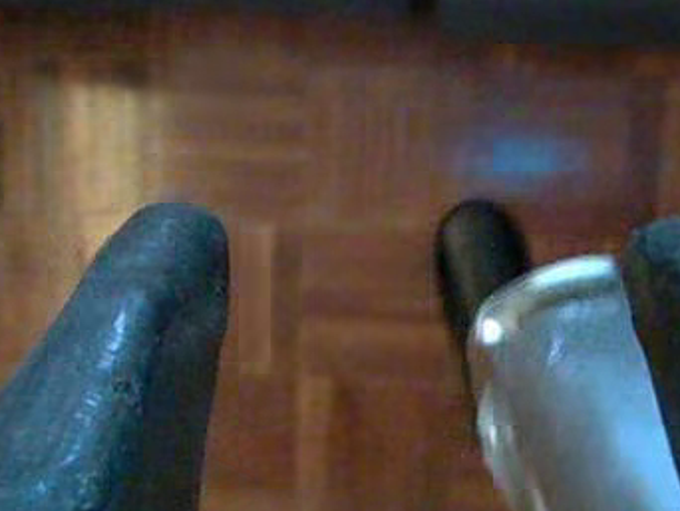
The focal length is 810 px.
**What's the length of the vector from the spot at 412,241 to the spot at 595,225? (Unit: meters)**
0.148m

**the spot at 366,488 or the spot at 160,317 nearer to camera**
the spot at 160,317

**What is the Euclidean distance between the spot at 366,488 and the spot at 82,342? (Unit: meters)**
0.661m

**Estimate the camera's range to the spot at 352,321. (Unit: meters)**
0.675m

